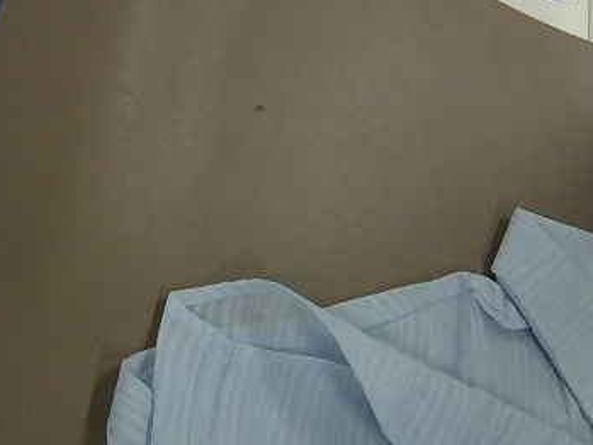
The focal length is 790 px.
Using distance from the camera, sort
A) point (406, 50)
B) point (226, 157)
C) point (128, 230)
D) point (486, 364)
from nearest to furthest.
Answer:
point (128, 230), point (226, 157), point (486, 364), point (406, 50)

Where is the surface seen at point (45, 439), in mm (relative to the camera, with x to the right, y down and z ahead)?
(-87, 75, 271)

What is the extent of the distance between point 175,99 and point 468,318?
0.164m

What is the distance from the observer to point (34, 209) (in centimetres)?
29.1

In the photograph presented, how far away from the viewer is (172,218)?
0.316 meters

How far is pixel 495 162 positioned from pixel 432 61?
5.9cm

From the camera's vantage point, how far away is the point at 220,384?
30.3 centimetres

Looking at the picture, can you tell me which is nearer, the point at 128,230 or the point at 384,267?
the point at 128,230

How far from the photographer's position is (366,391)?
331 millimetres

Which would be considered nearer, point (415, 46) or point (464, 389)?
point (464, 389)

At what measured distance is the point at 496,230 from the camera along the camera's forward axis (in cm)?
38.9

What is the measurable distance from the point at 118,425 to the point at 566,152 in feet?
0.899

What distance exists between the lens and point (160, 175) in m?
0.318

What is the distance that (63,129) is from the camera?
12.01 inches

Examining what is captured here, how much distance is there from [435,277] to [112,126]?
0.160 m

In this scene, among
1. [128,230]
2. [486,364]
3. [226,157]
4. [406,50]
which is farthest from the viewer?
[406,50]

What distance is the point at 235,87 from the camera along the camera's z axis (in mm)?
346

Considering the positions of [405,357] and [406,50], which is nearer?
[405,357]

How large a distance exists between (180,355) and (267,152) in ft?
0.321

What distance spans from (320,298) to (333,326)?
0.014m

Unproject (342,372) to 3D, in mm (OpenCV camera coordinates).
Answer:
(19, 62, 329)

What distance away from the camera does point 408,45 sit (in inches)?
15.65

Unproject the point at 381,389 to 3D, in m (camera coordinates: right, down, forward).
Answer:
(0.035, 0.070, 0.334)
